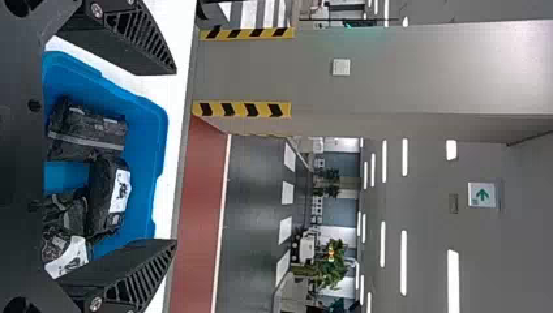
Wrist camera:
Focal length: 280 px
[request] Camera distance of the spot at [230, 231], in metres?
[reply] 3.519 metres
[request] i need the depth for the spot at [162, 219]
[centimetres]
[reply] 66.1 centimetres
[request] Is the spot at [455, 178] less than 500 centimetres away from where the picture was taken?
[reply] yes
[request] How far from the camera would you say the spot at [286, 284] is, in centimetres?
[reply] 734.0 centimetres
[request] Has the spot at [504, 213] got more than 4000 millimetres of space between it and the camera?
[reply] no
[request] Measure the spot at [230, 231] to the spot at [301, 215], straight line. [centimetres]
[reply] 768.9 centimetres
